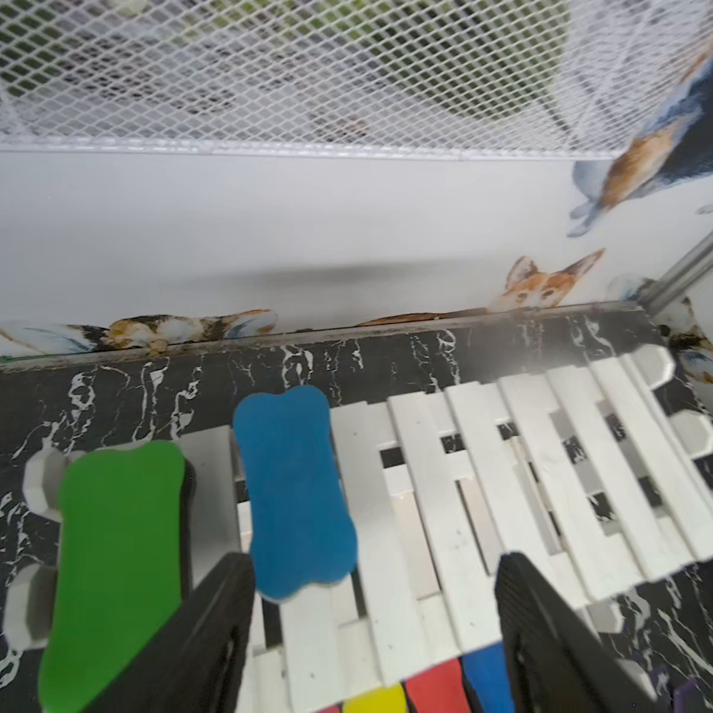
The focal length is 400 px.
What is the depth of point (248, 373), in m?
0.487
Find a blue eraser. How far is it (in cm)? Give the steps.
Location: (304, 538)
Endpoints: (272, 394), (311, 582)
Apparent size = √((311 − 272)² + (582 − 394)²) = 192 px
Real size ≈ 6.8 cm
Distance from the camera = focal length × real size / apparent size = 400 × 6.8 / 192 = 14.2 cm
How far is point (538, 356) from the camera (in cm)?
57.8
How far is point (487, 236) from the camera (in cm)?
47.9
